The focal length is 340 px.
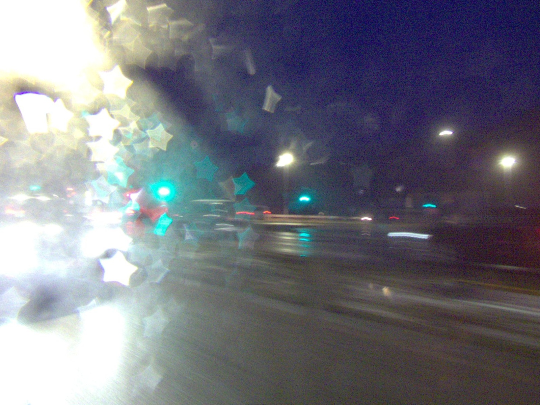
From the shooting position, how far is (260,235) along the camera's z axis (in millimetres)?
17072

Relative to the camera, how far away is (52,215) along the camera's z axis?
7.45 metres

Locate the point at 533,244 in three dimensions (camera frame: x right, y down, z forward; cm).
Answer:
(516, 81, 678)

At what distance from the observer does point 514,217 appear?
22.9ft

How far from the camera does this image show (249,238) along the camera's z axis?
14762mm

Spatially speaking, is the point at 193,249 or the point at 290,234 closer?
the point at 193,249

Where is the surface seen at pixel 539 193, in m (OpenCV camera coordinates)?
(6.11, -0.19, 7.85)

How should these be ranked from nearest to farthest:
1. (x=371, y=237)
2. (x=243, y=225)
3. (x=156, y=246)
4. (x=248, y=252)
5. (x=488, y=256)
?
(x=488, y=256) < (x=248, y=252) < (x=156, y=246) < (x=243, y=225) < (x=371, y=237)

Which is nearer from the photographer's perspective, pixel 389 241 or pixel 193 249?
pixel 193 249

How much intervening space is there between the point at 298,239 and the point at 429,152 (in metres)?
21.5

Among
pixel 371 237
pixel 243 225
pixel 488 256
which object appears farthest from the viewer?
pixel 371 237

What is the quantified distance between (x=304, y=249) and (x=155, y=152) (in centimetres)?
2060

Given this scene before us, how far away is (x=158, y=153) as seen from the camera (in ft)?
90.6

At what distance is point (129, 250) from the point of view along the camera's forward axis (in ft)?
33.2

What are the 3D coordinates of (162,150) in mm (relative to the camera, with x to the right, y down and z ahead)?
(-8882, -4220, 27573)

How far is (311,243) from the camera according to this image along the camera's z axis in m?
12.8

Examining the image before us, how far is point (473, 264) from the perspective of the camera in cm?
743

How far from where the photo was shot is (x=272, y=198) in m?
17.5

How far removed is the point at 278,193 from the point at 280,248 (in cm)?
675

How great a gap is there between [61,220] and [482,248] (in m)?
9.24

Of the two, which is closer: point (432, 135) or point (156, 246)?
point (156, 246)

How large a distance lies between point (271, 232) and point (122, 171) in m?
9.09

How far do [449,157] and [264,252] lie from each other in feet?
93.1
